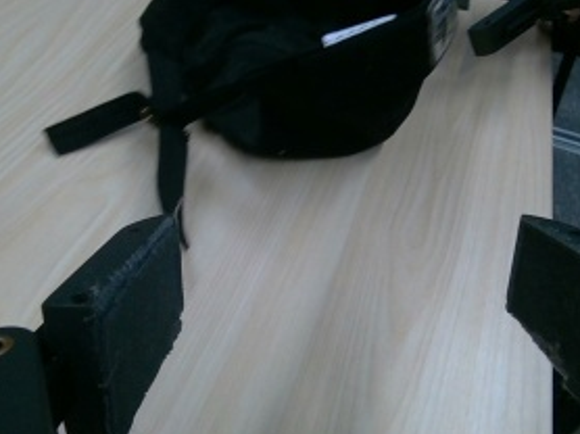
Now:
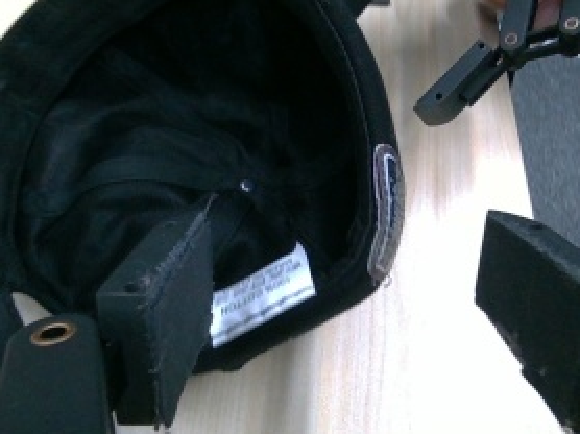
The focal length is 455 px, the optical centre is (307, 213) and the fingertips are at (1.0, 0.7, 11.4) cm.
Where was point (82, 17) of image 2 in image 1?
out of view
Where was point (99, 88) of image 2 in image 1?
[250, 3]
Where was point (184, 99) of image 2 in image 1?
[303, 23]
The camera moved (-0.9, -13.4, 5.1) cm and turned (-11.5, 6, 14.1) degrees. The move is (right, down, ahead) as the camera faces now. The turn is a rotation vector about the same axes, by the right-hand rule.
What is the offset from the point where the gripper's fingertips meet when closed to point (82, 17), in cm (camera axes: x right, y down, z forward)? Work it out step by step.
In image 1: out of view, so can't triangulate
Depth: about 21.4 cm
Right of the camera = (x - centre x) * depth / focal length = (82 - 307) * 21.4 / 455 = -10.6 cm
Down from the camera = (y - centre y) * depth / focal length = (17 - 213) * 21.4 / 455 = -9.2 cm
Offset = (right, down, depth) - fingertips = (-10.6, -9.2, 21.4) - (1.0, 0.7, 11.4) = (-11.6, -9.9, 10.0) cm
Between the fingers? no
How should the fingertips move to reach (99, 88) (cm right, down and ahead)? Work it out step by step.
In image 1: (250, 3)
Lens distortion: small
Without the rotation = (250, 3) rotated by (11.5, -6, -14.1) degrees = (121, -97)
Parallax in y = -97 - 88 = -185 px
Pixels from centre = -97 - 213 = -310 px
Depth = (focal length * move down - pixels from centre * move ahead) / parallax = (455 * (-13.4) - (-310) * 5.1) / (-185) = (-6097 - (-1581)) / (-185) = -4516 / (-185) = 24.4 cm
Right of the camera = (x - centre x) * depth / focal length = (99 - 307) * 24.4 / 455 = -11.2 cm
Down from the camera = (y - centre y) * depth / focal length = (88 - 213) * 24.4 / 455 = -6.7 cm
Offset = (right, down, depth) - fingertips = (-11.2, -6.7, 24.4) - (1.0, 0.7, 11.4) = (-12.2, -7.4, 13.0) cm
Between the fingers? no
